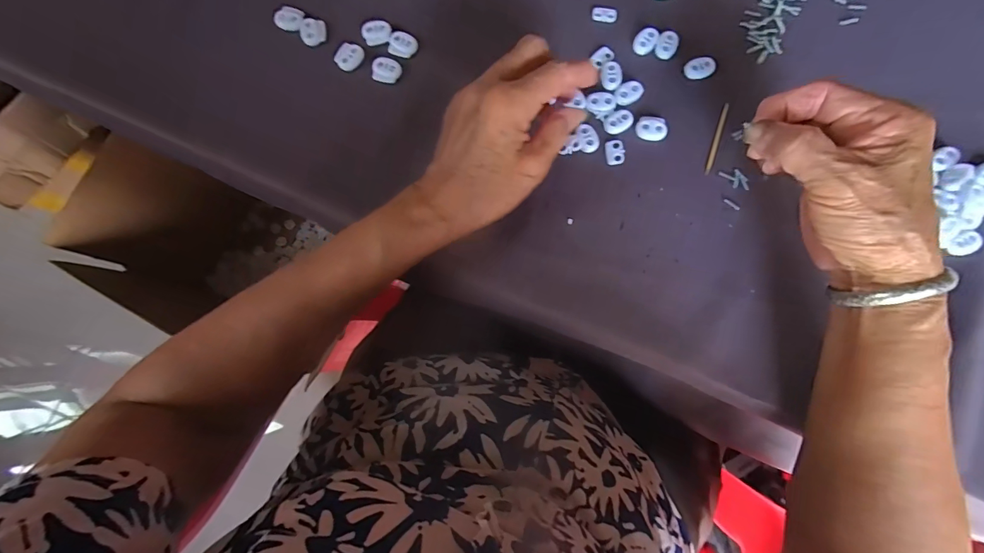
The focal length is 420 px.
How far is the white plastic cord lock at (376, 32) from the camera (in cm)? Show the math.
Edges: (360, 31), (391, 31)
True size ≈ 2.5 cm
Size in the image = 391 - 360 = 31 px
Depth = focal length * true size / size in the image = 420 * 2.5 / 31 = 33.9 cm
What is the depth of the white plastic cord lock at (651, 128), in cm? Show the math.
Edges: (634, 128), (668, 128)
True size ≈ 2.5 cm
Size in the image = 668 - 634 = 34 px
Depth = focal length * true size / size in the image = 420 * 2.5 / 34 = 30.9 cm
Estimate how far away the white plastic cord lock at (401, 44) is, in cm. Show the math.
Edges: (388, 44), (418, 44)
True size ≈ 2.4 cm
Size in the image = 418 - 388 = 30 px
Depth = focal length * true size / size in the image = 420 * 2.4 / 30 = 33.6 cm
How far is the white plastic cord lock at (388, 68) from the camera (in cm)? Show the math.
Edges: (371, 70), (402, 70)
True size ≈ 2.4 cm
Size in the image = 402 - 371 = 31 px
Depth = focal length * true size / size in the image = 420 * 2.4 / 31 = 32.5 cm
